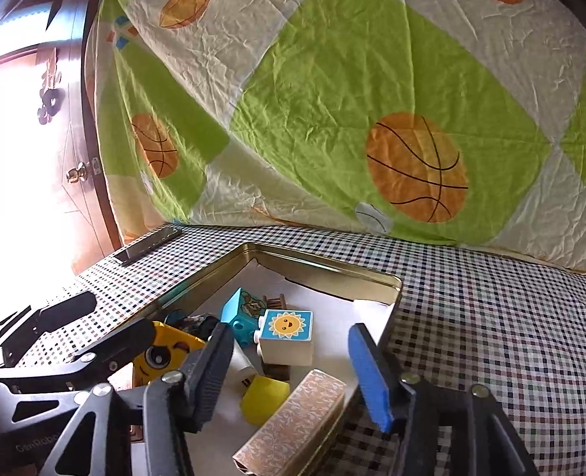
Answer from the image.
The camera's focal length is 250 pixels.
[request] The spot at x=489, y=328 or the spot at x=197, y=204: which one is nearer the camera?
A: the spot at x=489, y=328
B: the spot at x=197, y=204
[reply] A
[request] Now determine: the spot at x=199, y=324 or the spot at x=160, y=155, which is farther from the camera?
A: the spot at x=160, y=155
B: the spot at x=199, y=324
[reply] A
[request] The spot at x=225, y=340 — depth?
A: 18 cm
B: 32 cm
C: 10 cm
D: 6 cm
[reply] C
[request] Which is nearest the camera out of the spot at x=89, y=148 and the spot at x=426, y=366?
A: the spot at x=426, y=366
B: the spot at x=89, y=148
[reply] A
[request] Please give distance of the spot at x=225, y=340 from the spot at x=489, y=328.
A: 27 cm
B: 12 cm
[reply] A
